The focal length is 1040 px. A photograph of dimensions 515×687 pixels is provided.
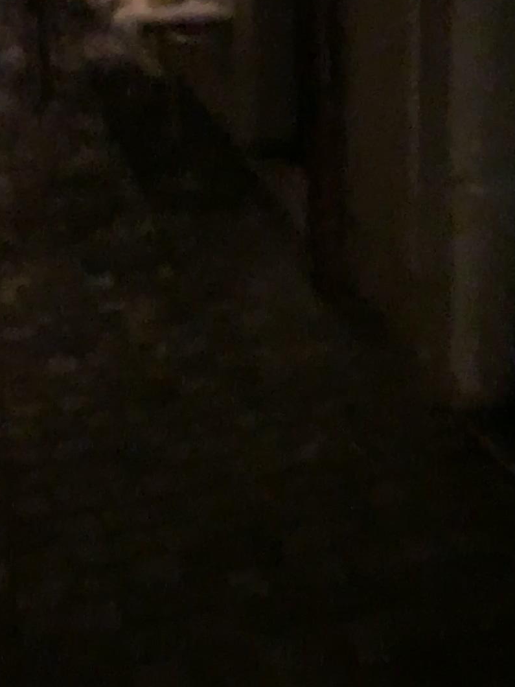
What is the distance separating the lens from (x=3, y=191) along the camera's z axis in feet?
13.6

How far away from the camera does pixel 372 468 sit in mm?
2303

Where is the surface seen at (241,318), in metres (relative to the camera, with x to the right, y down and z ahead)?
(-0.05, -0.07, 3.02)

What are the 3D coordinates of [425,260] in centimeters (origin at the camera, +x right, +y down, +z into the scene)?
(40, -20, 248)

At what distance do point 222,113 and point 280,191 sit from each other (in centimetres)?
105

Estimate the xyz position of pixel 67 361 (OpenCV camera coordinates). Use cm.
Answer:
(-51, 5, 281)

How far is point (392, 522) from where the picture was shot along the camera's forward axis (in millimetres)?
2122

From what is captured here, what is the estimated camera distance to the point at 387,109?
2719 mm

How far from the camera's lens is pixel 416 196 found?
243 cm

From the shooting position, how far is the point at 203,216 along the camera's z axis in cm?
381

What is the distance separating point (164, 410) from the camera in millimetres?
2570

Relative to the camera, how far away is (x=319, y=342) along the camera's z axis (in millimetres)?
2873

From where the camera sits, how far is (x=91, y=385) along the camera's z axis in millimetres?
2696
